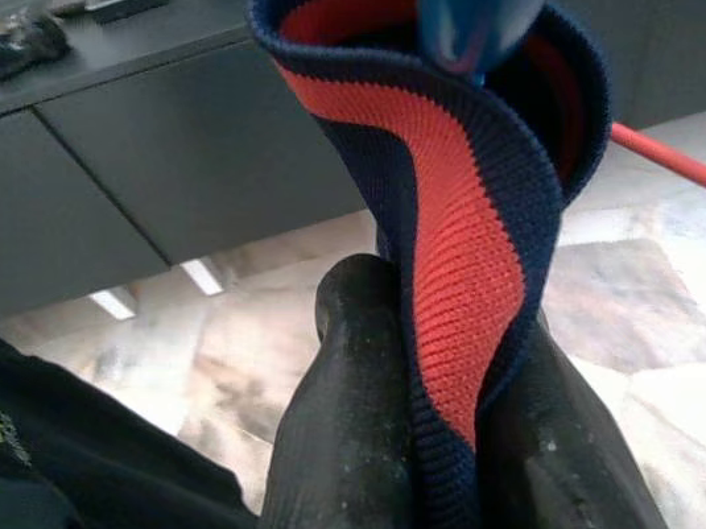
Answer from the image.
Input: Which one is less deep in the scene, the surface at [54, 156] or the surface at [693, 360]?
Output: The surface at [54, 156]
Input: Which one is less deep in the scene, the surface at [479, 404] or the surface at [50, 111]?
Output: The surface at [479, 404]
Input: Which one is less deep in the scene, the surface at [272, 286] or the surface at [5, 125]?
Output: The surface at [5, 125]
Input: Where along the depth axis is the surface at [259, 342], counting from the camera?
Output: Approximately 102.8 centimetres
